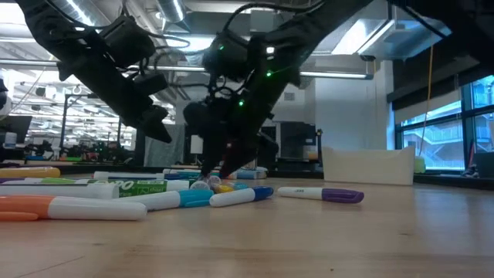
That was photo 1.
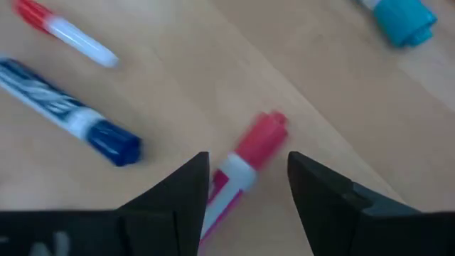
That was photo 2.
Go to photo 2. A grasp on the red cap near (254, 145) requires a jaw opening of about 2 cm.
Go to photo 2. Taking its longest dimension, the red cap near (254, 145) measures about 3 cm.
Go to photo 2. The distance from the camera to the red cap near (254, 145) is 12 cm.
